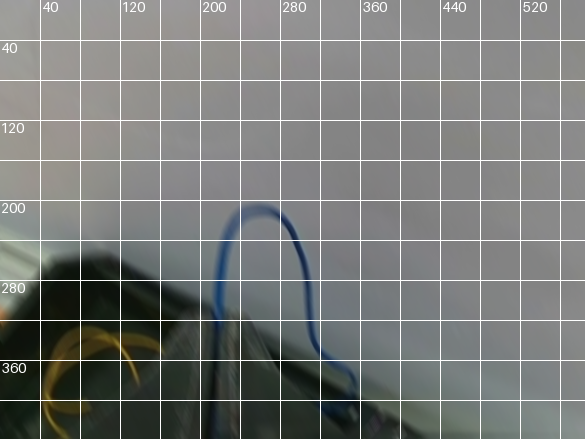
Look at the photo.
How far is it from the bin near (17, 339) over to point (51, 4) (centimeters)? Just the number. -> 26.1
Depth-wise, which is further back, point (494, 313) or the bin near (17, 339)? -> bin near (17, 339)
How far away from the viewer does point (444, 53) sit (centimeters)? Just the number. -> 20.8
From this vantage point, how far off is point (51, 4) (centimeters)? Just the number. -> 27.3
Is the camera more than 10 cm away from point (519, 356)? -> Yes.
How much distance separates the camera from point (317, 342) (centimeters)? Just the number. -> 45.2
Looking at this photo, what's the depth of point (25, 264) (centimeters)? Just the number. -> 58.6
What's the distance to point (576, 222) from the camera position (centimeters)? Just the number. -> 24.6
